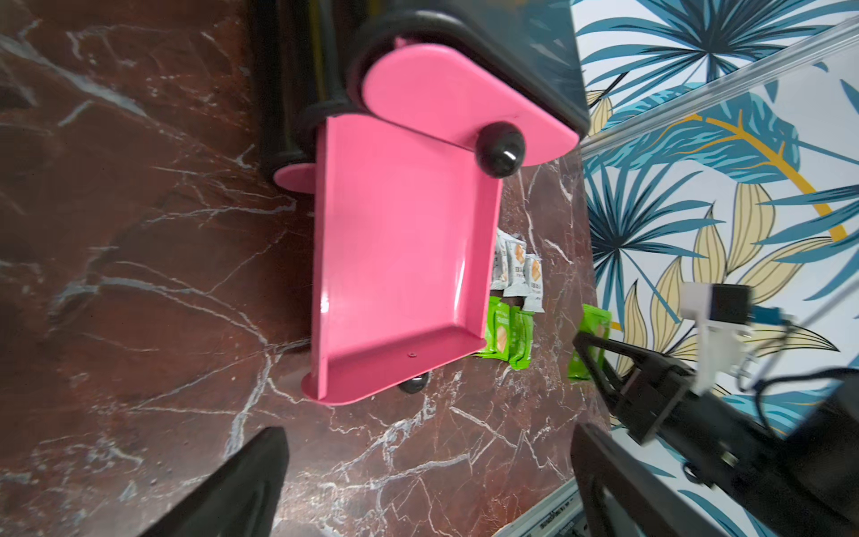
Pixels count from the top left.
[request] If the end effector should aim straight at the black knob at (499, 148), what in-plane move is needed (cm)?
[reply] right 4.1, up 6.7
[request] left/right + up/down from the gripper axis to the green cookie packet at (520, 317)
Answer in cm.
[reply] right 13.0, down 16.3
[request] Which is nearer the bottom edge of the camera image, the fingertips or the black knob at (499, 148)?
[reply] the fingertips
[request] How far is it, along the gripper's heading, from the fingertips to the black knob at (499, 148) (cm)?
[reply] 12.3
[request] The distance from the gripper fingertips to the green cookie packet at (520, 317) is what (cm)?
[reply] 35.5
